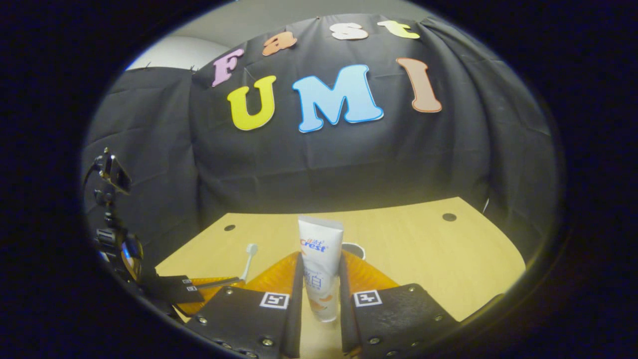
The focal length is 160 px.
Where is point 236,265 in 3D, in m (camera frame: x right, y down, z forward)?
(-0.233, 0.253, 0.345)

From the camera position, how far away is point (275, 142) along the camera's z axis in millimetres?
687

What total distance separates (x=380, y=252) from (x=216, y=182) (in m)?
0.95

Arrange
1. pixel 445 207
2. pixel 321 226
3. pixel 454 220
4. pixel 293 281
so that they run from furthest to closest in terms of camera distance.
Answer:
pixel 445 207, pixel 454 220, pixel 321 226, pixel 293 281

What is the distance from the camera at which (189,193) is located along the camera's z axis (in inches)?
29.15

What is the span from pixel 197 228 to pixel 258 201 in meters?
0.48

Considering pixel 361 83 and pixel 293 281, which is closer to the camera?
pixel 293 281

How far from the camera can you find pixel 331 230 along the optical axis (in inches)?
4.61

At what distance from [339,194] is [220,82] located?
1.07 metres

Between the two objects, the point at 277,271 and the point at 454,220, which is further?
the point at 454,220

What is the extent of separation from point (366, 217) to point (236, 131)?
775 millimetres

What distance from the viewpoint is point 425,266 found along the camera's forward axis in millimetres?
239

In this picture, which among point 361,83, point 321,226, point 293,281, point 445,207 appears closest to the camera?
point 293,281

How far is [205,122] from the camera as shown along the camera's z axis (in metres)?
0.74

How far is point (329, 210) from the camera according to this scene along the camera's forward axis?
2.266 ft

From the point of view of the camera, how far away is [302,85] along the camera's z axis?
587mm

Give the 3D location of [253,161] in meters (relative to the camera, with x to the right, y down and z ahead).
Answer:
(-0.327, -0.130, 0.737)

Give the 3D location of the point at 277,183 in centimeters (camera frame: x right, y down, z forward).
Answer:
(-20.1, -0.4, 73.2)

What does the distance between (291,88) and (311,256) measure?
75.9 centimetres

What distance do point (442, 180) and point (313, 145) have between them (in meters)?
0.57

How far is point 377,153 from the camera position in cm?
57.1

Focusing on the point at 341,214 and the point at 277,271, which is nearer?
the point at 277,271

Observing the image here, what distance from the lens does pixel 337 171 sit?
635 millimetres
